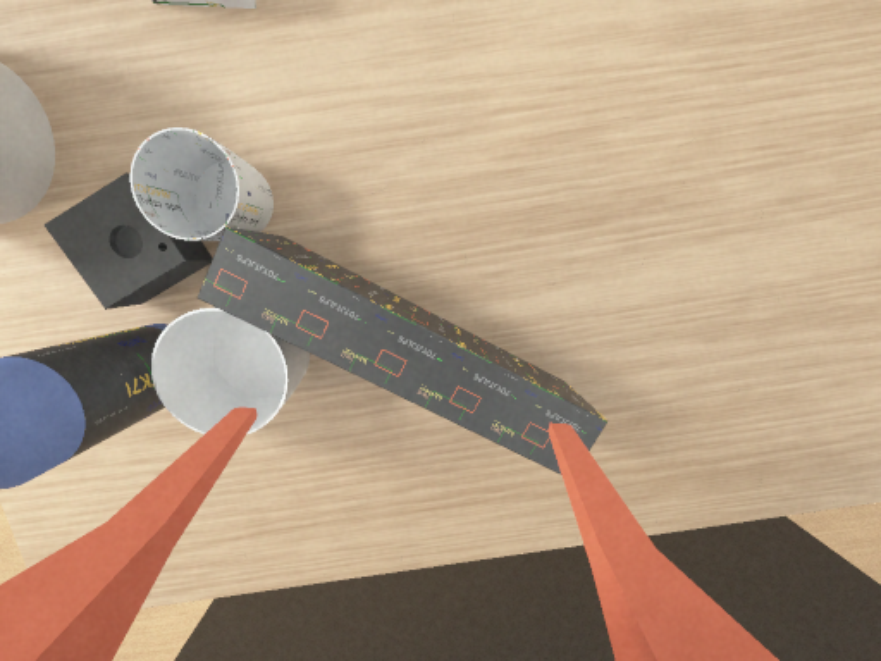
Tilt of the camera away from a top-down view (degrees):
10 degrees
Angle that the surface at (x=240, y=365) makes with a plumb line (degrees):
90 degrees
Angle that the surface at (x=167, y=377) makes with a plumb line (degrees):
4 degrees
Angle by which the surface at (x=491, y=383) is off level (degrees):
0 degrees
